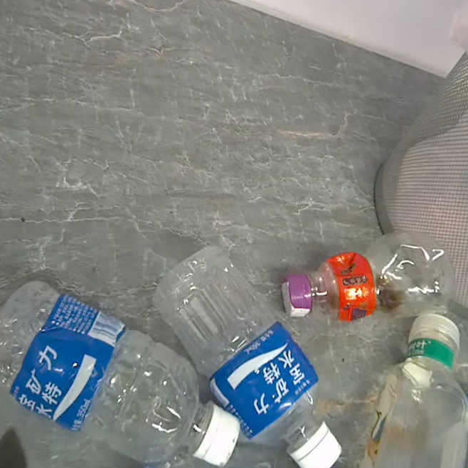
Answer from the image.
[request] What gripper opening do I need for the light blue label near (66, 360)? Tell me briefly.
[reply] 0.046 m
